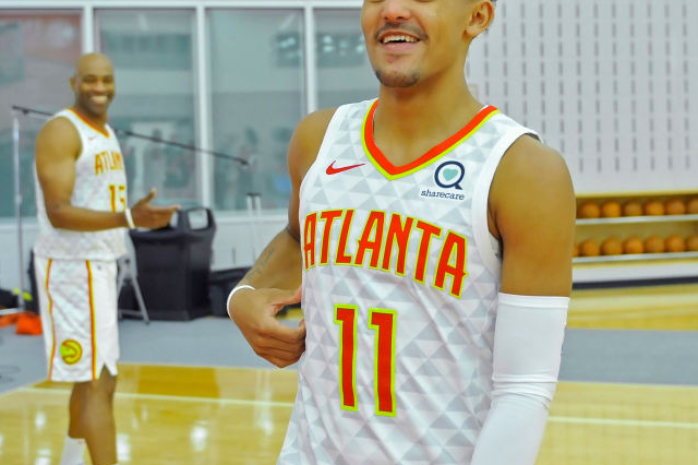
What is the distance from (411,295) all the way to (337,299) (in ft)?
0.38

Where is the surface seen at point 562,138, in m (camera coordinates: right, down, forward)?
(2.14, -0.95, 10.32)

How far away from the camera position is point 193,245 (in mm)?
8687

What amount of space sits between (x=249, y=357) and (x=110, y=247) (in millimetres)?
3272

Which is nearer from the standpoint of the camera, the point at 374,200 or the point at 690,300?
the point at 374,200

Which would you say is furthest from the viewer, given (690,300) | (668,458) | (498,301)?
(690,300)

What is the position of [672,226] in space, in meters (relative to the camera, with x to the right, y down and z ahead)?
(3.42, -0.06, 10.83)

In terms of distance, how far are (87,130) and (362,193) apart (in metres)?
2.53

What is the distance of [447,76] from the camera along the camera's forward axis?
4.74 feet

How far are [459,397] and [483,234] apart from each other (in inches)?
9.1

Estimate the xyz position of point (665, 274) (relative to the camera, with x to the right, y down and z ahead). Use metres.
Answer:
(3.23, 0.43, 10.41)

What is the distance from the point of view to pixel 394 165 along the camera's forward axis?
1.45 meters

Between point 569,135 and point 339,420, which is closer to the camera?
point 339,420

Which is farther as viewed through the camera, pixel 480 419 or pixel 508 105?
pixel 508 105

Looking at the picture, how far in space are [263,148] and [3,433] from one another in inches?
208

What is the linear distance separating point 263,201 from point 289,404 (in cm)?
468

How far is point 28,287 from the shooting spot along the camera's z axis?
30.8ft

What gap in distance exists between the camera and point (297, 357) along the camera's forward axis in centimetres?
152

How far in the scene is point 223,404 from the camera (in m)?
5.68

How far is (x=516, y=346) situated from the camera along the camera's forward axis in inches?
51.1

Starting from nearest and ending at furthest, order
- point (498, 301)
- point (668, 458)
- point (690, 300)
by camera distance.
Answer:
point (498, 301), point (668, 458), point (690, 300)

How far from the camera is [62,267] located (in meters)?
3.78

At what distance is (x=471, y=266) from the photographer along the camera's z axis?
54.0 inches
